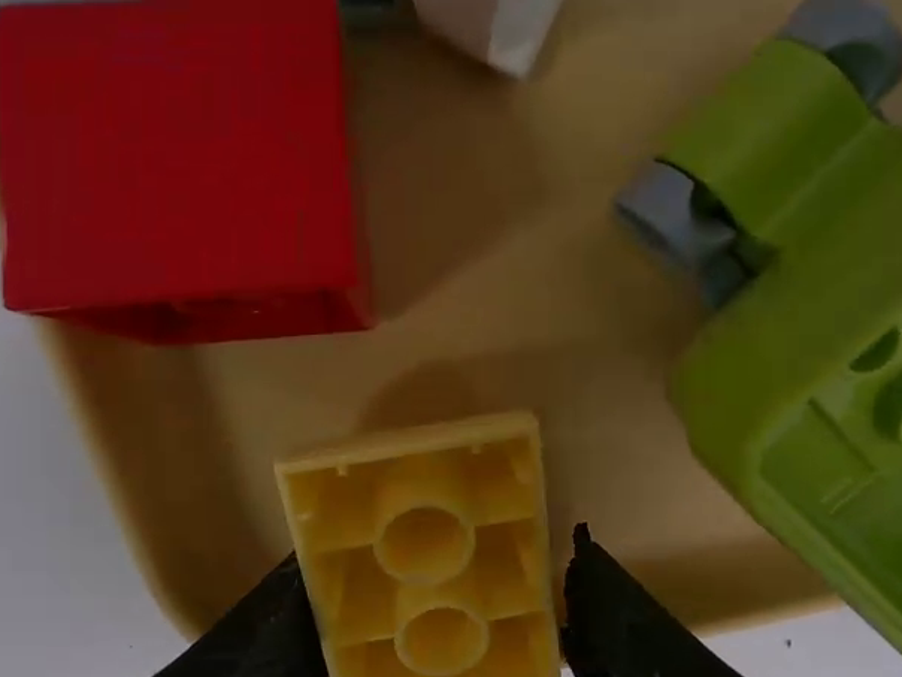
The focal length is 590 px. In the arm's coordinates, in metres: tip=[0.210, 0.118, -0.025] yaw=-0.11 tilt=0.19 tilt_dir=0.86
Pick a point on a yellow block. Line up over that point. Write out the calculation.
Yellow block: at (341, 598)
Spot straight below the gripper: (444, 576)
Error right in the picture ~ -0.016 m
Error up in the picture ~ 0.006 m, ignoring height (the point only appears below the landing spot because of the viewpoint)
Picture right, in the arm's axes = (cos(yaw), sin(yaw)) = (cos(-0.11), sin(-0.11)) = (0.994, -0.110)
Picture up, in the arm's axes = (-sin(yaw), cos(yaw)) = (0.110, 0.994)
Move = error right * picture right + error up * picture up = -0.016 * (0.994, -0.110) + 0.006 * (0.110, 0.994) = (-0.015, 0.008) m
Target = tip + move = (0.210, 0.118) + (-0.015, 0.008) = (0.195, 0.126) m
Length of the move = sqrt((-0.015)**2 + 0.008**2) = 0.017 m
Lined up already (within 0.02 m)? 0.017 < 0.02, so yes
